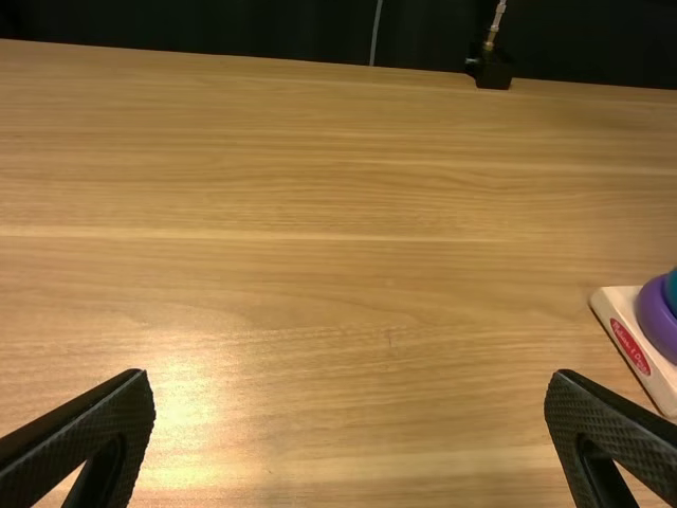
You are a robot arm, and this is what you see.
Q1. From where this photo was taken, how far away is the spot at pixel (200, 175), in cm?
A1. ~35.1 cm

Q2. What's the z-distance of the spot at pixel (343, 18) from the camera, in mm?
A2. ~537 mm

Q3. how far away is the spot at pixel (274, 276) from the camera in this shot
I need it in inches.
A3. ~10.9 in

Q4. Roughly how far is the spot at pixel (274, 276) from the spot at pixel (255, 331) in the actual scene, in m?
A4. ~0.045 m

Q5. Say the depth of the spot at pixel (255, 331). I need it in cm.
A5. ~24.6 cm

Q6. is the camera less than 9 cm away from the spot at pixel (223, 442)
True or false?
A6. false

